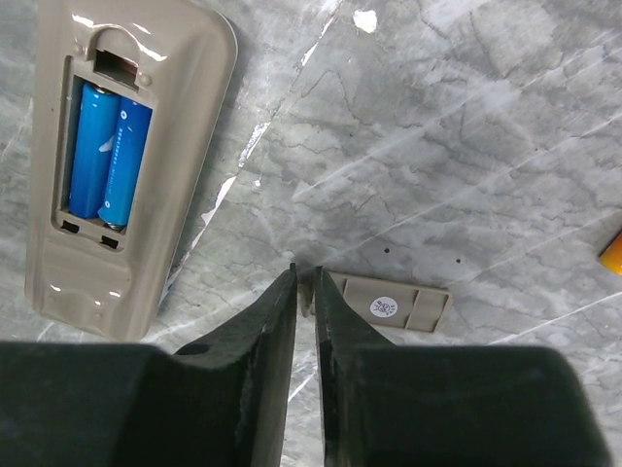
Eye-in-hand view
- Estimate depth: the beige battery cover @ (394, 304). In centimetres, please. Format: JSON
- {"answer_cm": 15.9}
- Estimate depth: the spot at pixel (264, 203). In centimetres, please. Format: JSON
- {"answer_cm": 13.9}
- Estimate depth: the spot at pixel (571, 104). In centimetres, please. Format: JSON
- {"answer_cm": 11.6}
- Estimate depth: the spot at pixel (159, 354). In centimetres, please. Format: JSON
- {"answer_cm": 4.1}
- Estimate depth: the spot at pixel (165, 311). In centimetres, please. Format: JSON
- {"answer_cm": 16.9}
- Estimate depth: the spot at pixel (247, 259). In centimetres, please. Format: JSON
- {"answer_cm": 15.2}
